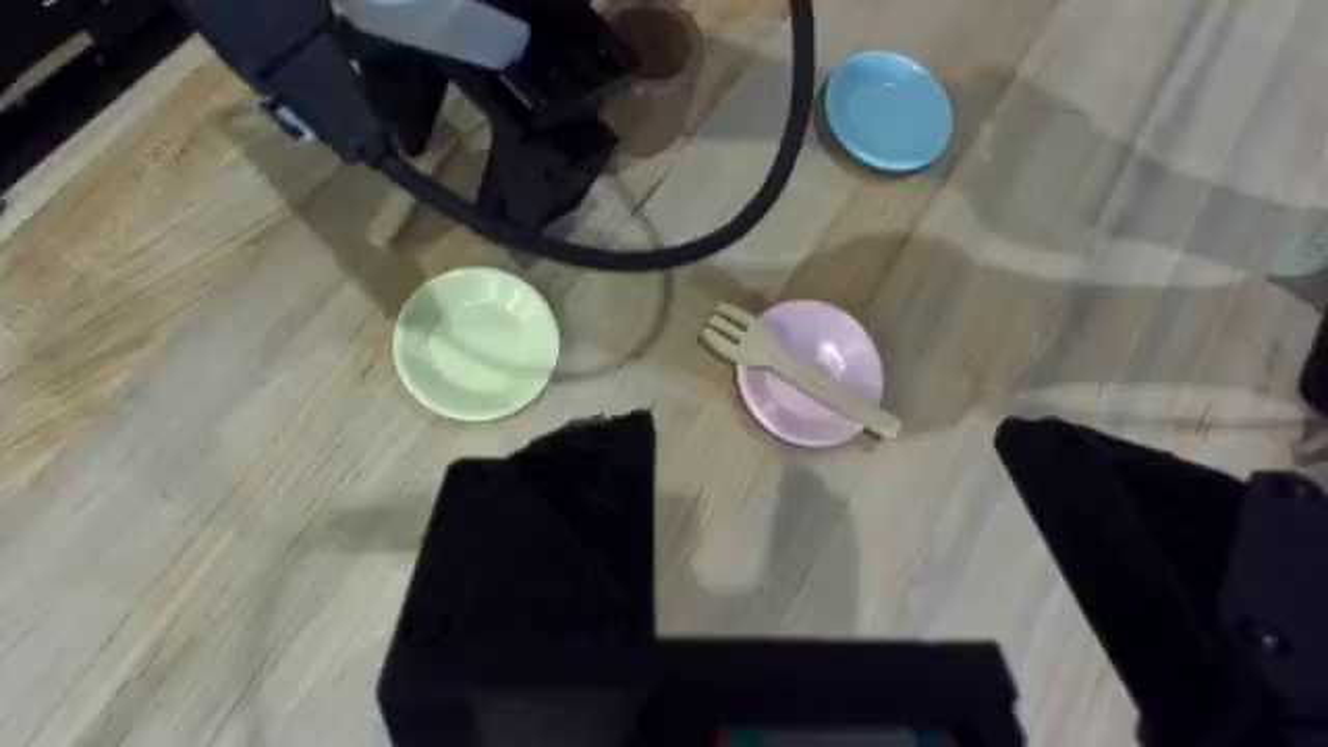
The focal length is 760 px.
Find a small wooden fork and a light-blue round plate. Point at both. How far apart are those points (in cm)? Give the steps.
Small wooden fork: pixel (799, 374), depth ~ 38.7 cm
Light-blue round plate: pixel (889, 108), depth ~ 45.2 cm
Gap across the image ~ 17.2 cm
Depth gap = 45.2 - 38.7 = 6.5 cm
Total distance = sqrt(gap across the image**2 + depth gap**2) = sqrt(17.2**2 + 6.5**2) = 18.4 cm
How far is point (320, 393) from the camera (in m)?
0.364
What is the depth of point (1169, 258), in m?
0.465
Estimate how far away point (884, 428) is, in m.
0.388
